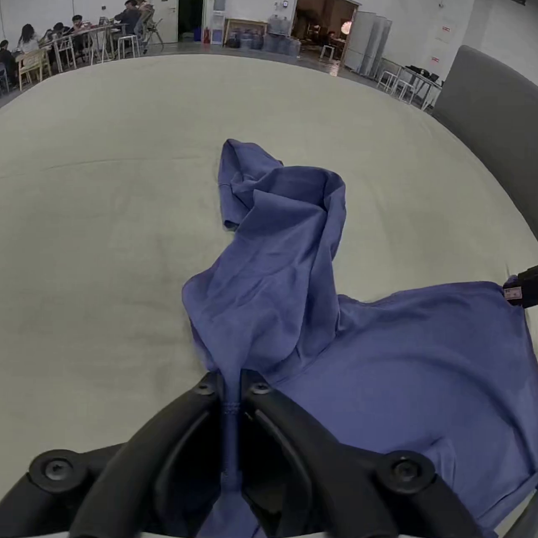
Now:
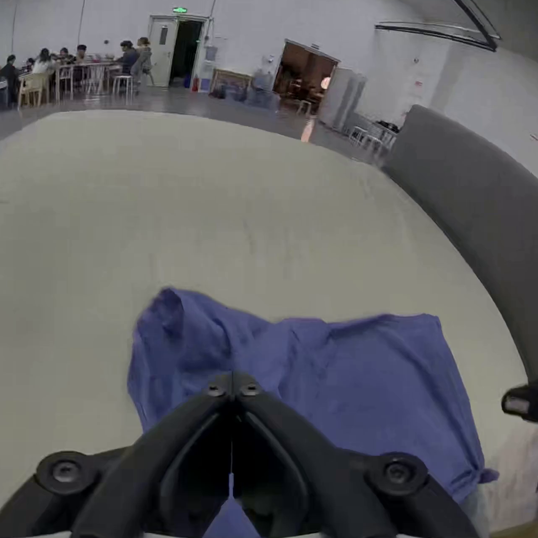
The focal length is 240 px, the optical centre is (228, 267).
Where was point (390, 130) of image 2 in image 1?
[422, 76]
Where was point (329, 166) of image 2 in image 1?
[375, 104]
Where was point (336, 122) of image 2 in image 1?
[363, 67]
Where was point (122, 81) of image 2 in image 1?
[127, 42]
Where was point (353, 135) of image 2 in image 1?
[382, 81]
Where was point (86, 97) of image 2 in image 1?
[90, 64]
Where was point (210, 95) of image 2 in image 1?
[224, 46]
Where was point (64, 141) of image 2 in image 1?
[51, 101]
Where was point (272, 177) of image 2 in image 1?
[315, 110]
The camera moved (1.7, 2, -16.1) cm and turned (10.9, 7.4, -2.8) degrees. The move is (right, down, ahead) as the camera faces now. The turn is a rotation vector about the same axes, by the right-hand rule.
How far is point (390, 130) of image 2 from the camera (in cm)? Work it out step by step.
Match in image 1: (422, 76)
Lens distortion: too large to triangulate
Depth by eye ≈ 408.9 cm
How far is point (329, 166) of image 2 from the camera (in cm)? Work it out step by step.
Match in image 1: (375, 104)
Lens distortion: too large to triangulate
Depth by eye ≈ 95.2 cm
